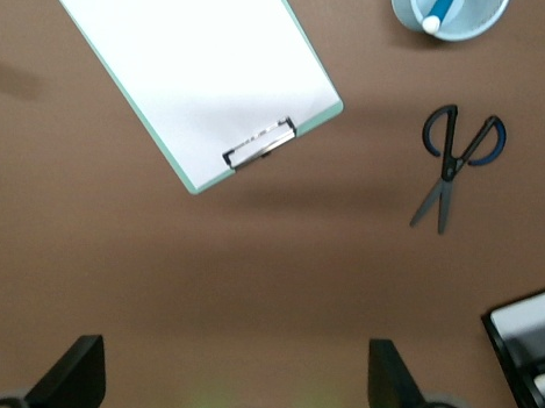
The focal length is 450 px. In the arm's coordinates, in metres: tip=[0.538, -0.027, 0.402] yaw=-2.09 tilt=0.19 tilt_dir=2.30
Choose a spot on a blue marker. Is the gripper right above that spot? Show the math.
Blue marker: at (431, 23)
Going straight down, the gripper lands at: (277, 138)
Offset right in the image ≈ 0.139 m
Offset up in the image ≈ 0.124 m
Image right, in the arm's axes = (cos(yaw), sin(yaw)) = (cos(-2.09), sin(-2.09)) = (-0.496, -0.868)
Image up, in the arm's axes = (-sin(yaw), cos(yaw)) = (0.868, -0.496)
Move = offset right · image right + offset up · image up = 0.139 · (-0.496, -0.868) + 0.124 · (0.868, -0.496) = (0.039, -0.182) m
New position = tip + move = (0.538, -0.027) + (0.039, -0.182) = (0.577, -0.209) m
Length of the move = √(0.039² + (-0.182)²) = 0.186 m
Lined up (within 0.02 m)? 0.186 ≥ 0.02, so no
